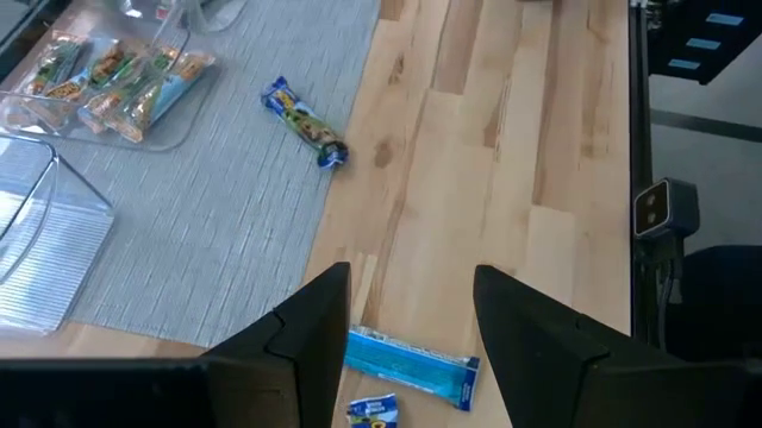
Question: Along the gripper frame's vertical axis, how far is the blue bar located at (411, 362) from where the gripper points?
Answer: Down: 16.0 centimeters

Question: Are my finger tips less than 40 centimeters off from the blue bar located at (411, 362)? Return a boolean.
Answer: True

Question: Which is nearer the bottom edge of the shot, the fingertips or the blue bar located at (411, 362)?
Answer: The blue bar located at (411, 362)

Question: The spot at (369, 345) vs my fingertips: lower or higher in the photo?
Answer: Lower

